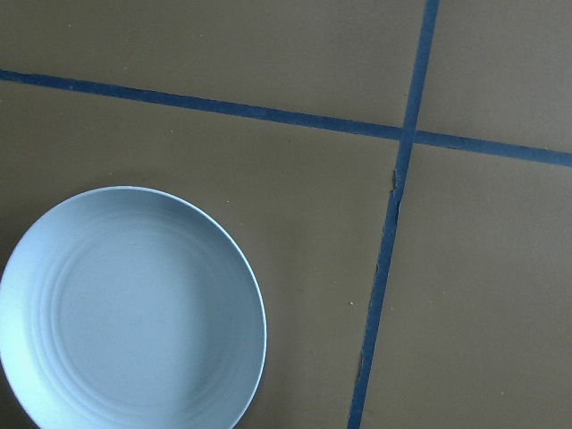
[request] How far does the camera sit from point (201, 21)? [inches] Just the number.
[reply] 13.8
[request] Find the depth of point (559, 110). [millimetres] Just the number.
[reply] 324
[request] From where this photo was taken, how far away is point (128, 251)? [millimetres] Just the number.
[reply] 358
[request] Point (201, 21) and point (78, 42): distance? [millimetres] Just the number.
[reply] 112
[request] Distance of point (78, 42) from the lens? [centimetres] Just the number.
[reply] 36.0
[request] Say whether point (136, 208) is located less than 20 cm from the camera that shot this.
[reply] no
